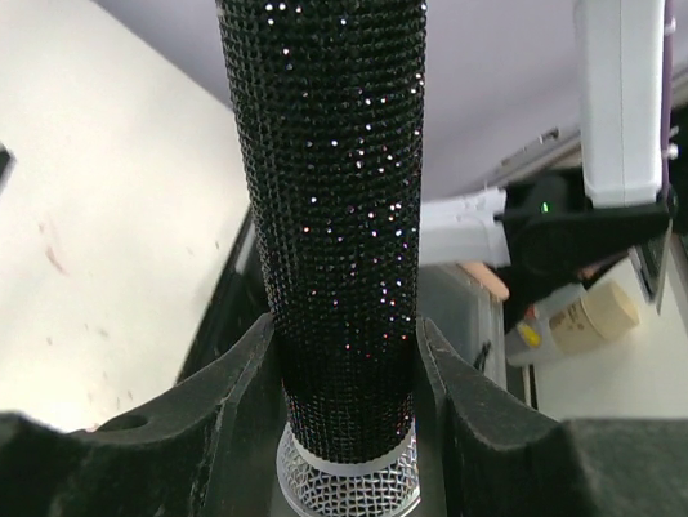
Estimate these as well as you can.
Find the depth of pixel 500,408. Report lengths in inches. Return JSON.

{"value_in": 3.1}

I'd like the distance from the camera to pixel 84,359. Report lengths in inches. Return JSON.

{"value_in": 18.9}

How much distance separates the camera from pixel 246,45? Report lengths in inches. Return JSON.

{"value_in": 3.3}

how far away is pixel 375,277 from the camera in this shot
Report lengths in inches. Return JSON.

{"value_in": 4.2}

